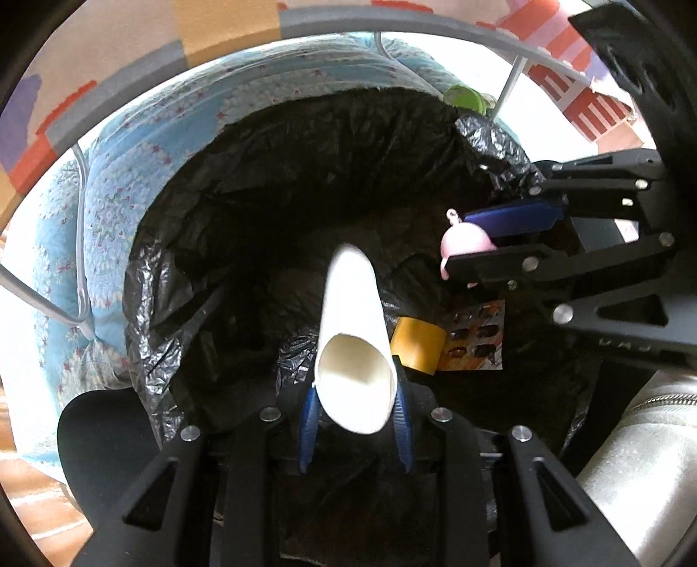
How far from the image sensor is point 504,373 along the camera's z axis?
0.548ft

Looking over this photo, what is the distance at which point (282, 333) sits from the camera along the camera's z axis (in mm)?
229

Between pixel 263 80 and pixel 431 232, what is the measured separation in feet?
1.206

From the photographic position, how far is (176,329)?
3.25 inches

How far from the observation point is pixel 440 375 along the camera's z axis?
218mm

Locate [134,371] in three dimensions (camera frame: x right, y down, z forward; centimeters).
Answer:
(-8.3, 2.7, 7.2)

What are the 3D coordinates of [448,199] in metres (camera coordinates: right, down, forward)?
(0.062, -0.067, 0.165)

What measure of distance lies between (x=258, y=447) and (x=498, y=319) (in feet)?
0.624

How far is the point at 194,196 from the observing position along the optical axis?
0.088 m

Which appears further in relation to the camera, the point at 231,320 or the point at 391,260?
the point at 391,260

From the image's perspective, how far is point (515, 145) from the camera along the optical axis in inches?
4.52

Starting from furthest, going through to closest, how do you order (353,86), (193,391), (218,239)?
1. (353,86)
2. (218,239)
3. (193,391)

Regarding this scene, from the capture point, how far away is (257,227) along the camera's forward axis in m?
0.145

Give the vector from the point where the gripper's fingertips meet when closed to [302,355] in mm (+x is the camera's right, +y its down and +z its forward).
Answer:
(-49, 17, 105)

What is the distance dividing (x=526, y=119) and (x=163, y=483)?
0.696m

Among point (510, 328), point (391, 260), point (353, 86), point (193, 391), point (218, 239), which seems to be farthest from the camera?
point (353, 86)

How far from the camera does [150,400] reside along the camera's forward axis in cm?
6.8

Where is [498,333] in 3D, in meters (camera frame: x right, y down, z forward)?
(0.110, 0.027, 0.185)

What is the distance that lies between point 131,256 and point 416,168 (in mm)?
160

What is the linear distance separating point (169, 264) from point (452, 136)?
0.146 meters

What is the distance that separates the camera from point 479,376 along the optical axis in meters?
0.185

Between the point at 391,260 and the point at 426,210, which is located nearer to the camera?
the point at 426,210

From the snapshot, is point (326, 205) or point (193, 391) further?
point (326, 205)

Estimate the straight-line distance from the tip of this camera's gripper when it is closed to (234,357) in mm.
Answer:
70

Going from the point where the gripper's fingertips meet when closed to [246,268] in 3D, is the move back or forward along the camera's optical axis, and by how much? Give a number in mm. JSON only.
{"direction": "forward", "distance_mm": 25}

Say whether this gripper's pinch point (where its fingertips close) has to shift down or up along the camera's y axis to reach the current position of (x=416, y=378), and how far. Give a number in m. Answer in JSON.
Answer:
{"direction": "down", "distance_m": 0.034}

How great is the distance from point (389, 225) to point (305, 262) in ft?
0.258
